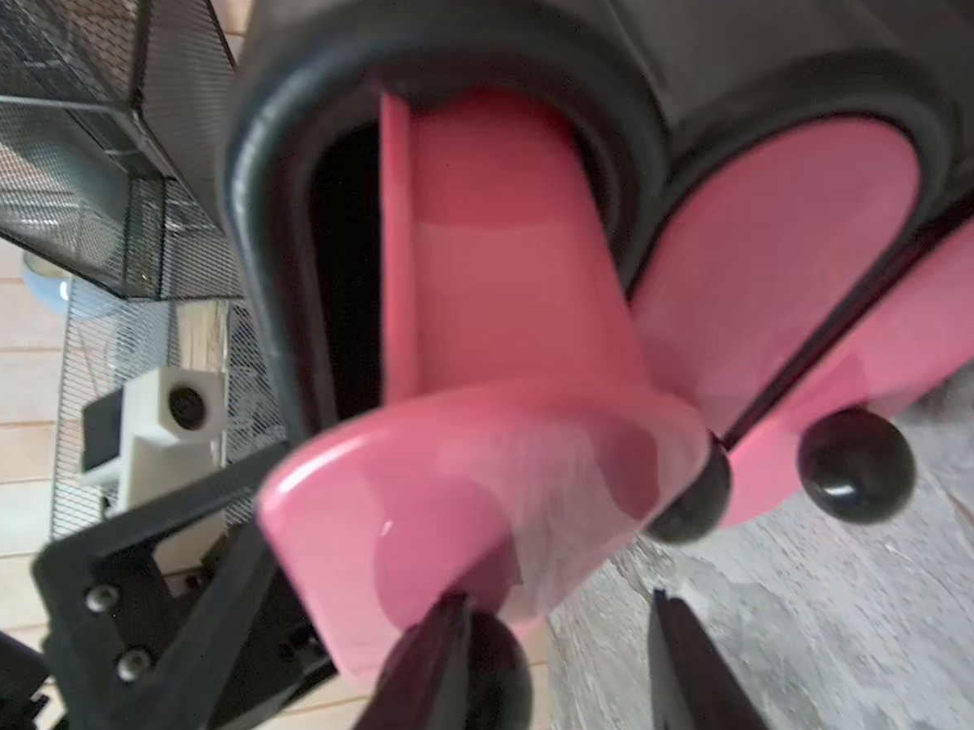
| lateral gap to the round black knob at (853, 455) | 8.0 cm right |
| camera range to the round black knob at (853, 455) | 15.3 cm |
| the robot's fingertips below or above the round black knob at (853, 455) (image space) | below |
